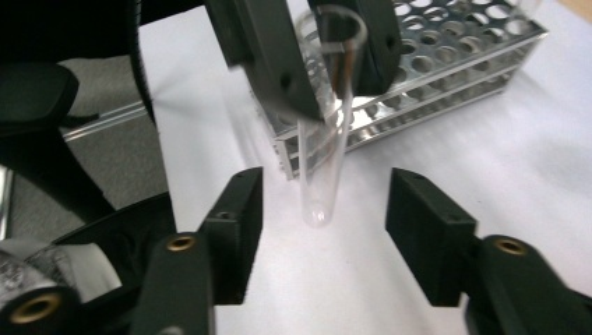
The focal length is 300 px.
Pixel (433, 133) has a depth from the camera of 11.8 inches.
From pixel (400, 141) to pixel (77, 187) it is 19.0 inches.
The depth of pixel (46, 189) is 17.9 inches.
